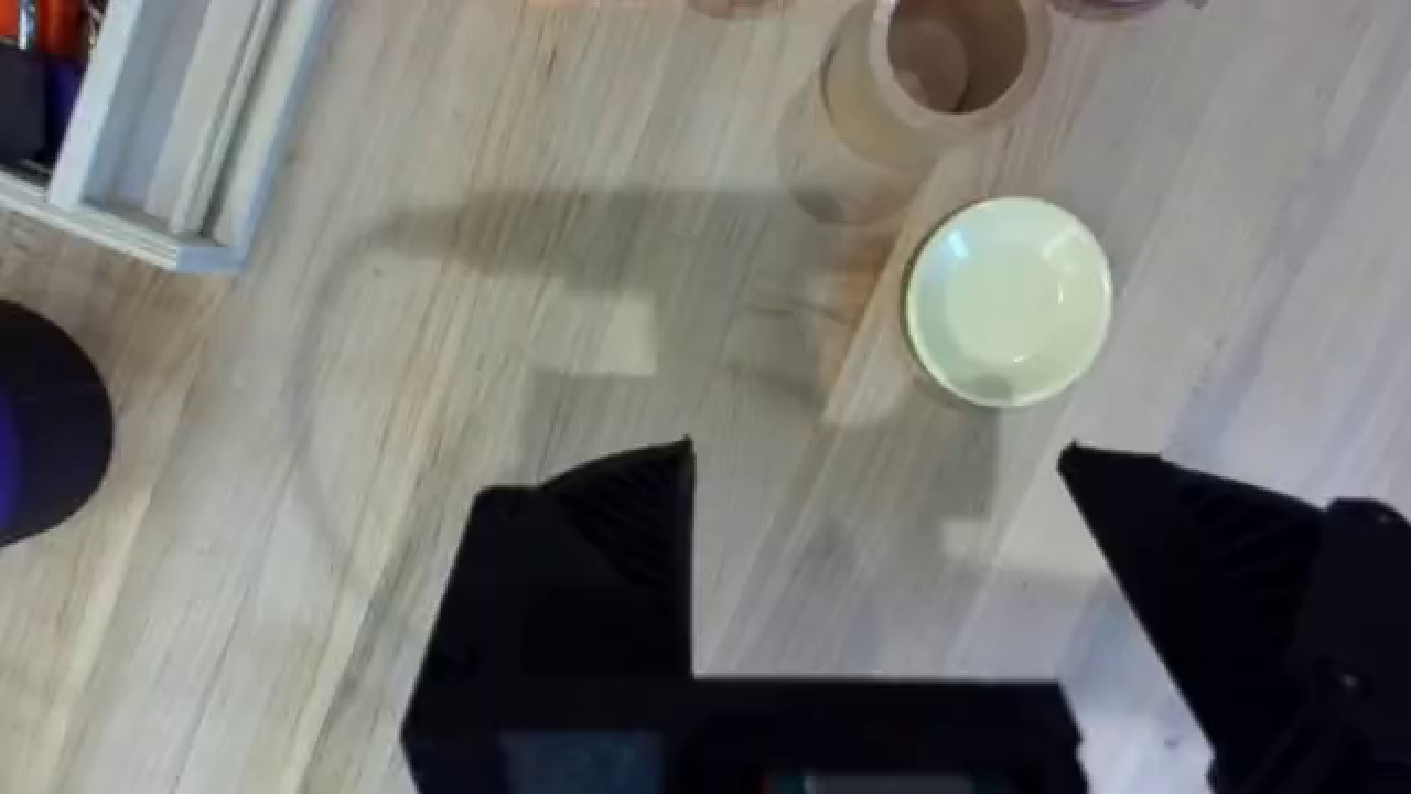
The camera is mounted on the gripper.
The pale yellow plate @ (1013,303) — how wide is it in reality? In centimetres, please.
About 8.2 centimetres.
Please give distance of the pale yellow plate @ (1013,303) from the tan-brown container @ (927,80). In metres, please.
About 0.091 metres.
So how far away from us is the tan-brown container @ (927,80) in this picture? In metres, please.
About 0.300 metres.
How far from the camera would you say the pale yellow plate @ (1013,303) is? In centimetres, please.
About 31.3 centimetres.
